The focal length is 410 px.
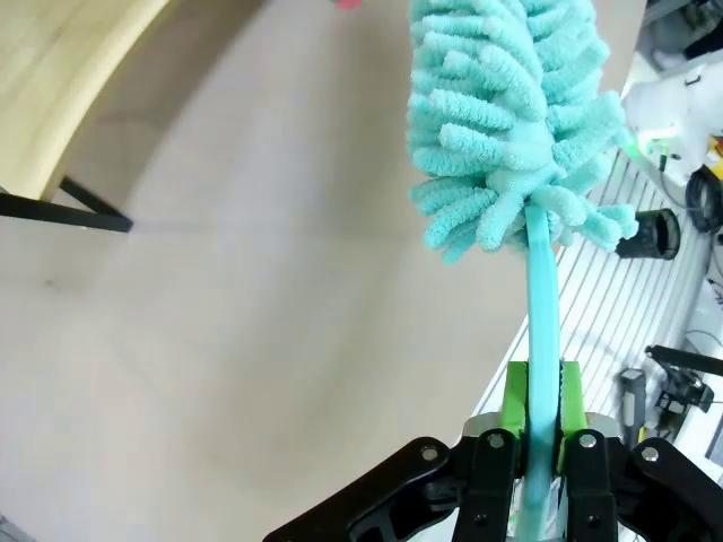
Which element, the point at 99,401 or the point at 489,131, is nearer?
the point at 489,131

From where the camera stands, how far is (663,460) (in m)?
0.078

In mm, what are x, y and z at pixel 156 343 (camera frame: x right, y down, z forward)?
(-175, 57, 318)

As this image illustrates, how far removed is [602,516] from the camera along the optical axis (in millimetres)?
67

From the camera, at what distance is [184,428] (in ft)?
1.087

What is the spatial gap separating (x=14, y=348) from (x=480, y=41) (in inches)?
14.77

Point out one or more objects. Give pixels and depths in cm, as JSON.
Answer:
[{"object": "duster", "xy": [515, 106], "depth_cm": 12.5}]

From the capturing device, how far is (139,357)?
1.015ft

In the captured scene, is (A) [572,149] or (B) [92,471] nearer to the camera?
(A) [572,149]

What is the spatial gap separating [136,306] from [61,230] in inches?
3.59

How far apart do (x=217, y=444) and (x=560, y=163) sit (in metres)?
0.360

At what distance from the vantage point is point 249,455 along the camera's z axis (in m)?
0.367

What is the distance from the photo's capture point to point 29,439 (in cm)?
24.7

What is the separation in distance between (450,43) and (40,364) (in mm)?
358

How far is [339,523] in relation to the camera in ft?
0.260

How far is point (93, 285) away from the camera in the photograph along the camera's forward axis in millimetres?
286

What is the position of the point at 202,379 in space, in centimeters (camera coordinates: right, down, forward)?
(-14.2, 9.3, 34.2)

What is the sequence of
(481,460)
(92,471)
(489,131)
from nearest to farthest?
(481,460) < (489,131) < (92,471)
